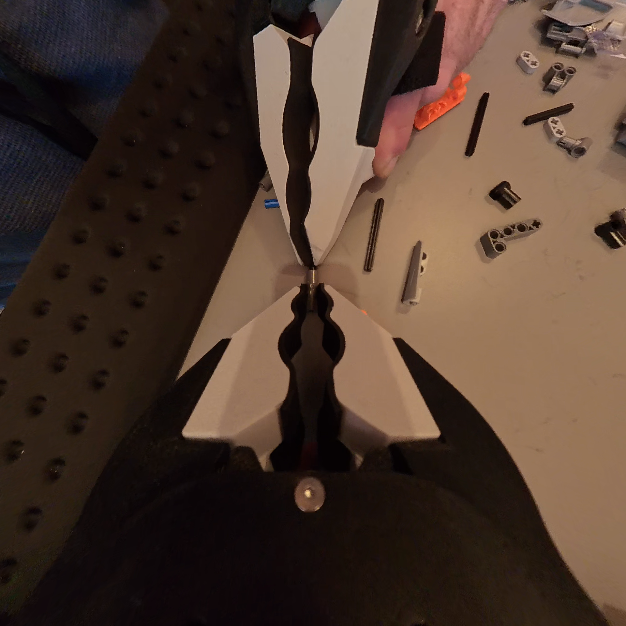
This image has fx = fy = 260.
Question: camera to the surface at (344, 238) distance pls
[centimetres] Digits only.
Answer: 16.2

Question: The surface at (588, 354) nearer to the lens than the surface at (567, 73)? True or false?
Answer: true

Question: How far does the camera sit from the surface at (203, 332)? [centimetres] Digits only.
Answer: 15.4

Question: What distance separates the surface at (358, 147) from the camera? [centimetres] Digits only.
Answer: 10.4

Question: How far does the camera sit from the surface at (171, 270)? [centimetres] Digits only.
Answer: 14.1

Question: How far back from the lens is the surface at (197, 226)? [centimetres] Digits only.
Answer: 14.5

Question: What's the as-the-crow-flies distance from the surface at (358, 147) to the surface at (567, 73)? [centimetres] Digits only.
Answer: 18.1

